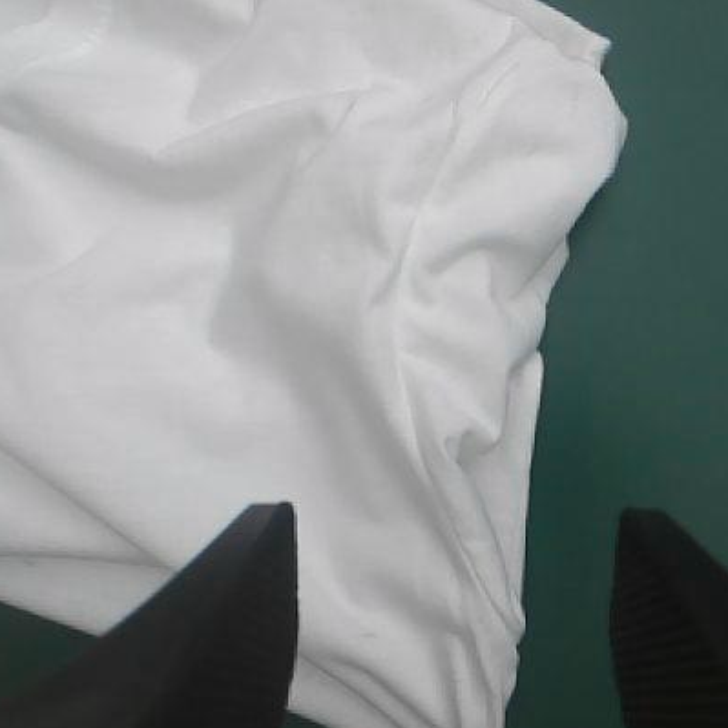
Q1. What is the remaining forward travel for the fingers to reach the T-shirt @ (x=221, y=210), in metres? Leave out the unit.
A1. 0.215

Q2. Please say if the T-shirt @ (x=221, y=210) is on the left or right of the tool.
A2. left

